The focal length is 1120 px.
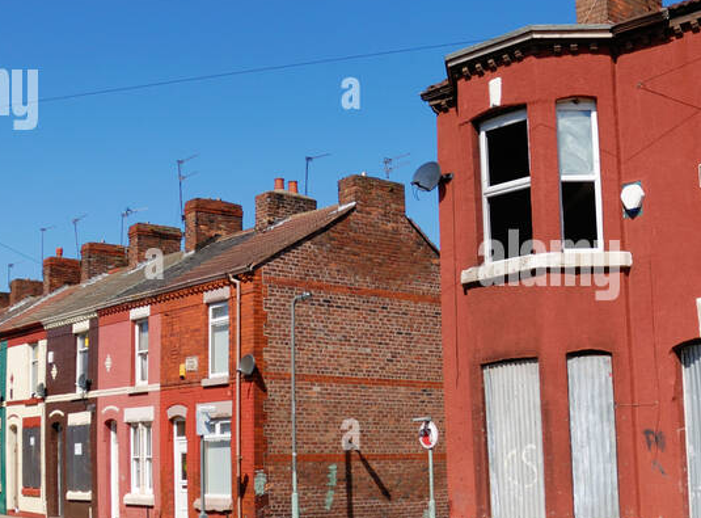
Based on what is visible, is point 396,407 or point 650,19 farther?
point 396,407

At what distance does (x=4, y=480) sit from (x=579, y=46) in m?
35.1

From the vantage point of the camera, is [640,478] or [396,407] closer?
[640,478]

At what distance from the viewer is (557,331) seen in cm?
1566

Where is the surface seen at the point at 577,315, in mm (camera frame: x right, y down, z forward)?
(3205, 793, 15662)

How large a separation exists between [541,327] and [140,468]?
22137mm

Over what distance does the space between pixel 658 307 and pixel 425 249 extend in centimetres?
1885

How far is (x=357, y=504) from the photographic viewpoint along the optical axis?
3099cm

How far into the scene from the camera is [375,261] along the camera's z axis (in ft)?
107

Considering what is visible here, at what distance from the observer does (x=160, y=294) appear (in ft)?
113

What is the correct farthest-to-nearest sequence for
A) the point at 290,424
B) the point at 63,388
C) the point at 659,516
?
the point at 63,388
the point at 290,424
the point at 659,516

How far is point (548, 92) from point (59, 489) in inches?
1155

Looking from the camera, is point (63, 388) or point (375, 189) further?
point (63, 388)

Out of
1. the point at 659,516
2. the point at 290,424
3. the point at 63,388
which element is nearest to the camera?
the point at 659,516

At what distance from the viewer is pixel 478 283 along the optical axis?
16.8 metres

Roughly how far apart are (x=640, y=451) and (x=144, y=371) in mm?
22687

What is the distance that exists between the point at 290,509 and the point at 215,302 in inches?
241

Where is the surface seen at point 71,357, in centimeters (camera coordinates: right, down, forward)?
(-928, 339, 4009)

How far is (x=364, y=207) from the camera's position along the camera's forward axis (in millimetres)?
32920

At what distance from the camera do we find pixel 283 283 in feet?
99.8

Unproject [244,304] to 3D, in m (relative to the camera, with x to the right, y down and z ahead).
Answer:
(-2.72, 1.24, 30.51)

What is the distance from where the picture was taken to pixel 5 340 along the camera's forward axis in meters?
45.6

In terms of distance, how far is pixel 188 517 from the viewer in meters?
32.2
